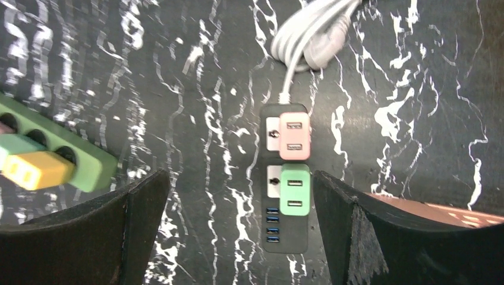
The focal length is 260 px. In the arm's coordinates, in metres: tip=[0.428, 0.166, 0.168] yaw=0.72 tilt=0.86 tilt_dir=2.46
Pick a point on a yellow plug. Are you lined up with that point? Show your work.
Yellow plug: pixel (37, 169)
Going straight down, the gripper lands at: (265, 157)
Gap right in the image ≈ -0.228 m
Gap up in the image ≈ -0.010 m
Image right, in the arm's axes = (cos(yaw), sin(yaw)) = (cos(0.72), sin(0.72)) = (0.752, 0.659)
Image up, in the arm's axes = (-sin(yaw), cos(yaw)) = (-0.659, 0.752)
Move = gap right × image right + gap up × image up = -0.228 × (0.752, 0.659) + (-0.010) × (-0.659, 0.752) = (-0.165, -0.158) m
New position = tip + move = (0.428, 0.166) + (-0.165, -0.158) = (0.263, 0.008) m
Distance to move = √((-0.165)² + (-0.158)²) = 0.228 m
Lined up (within 0.02 m)? 0.228 ≥ 0.02, so no
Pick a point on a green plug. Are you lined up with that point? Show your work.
Green plug: pixel (295, 176)
Going straight down, the gripper lands at: (265, 157)
Gap right in the image ≈ 0.031 m
Gap up in the image ≈ -0.012 m
Image right, in the arm's axes = (cos(yaw), sin(yaw)) = (cos(0.72), sin(0.72)) = (0.752, 0.659)
Image up, in the arm's axes = (-sin(yaw), cos(yaw)) = (-0.659, 0.752)
Move = gap right × image right + gap up × image up = 0.031 × (0.752, 0.659) + (-0.012) × (-0.659, 0.752) = (0.031, 0.011) m
New position = tip + move = (0.428, 0.166) + (0.031, 0.011) = (0.459, 0.177) m
Distance to move = √(0.031² + 0.011²) = 0.033 m
Lined up (within 0.02 m)? 0.033 ≥ 0.02, so no
